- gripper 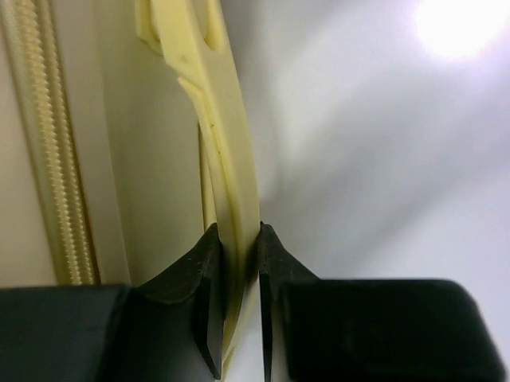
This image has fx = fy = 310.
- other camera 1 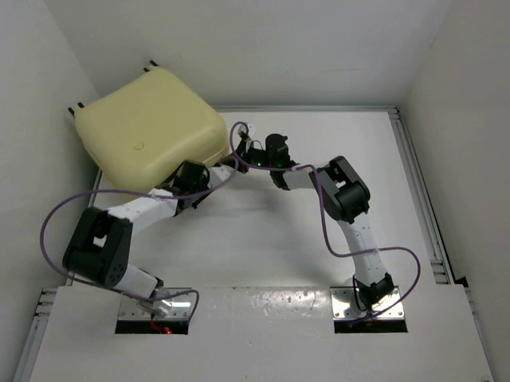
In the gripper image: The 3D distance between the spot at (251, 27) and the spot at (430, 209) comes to 5 in.
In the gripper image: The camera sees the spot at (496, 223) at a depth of 6 in.
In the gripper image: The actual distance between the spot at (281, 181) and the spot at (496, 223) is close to 4 in.
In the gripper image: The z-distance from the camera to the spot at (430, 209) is 6 in.
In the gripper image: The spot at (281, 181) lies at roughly 7 in from the camera.
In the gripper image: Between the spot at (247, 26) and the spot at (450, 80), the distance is 4 in.
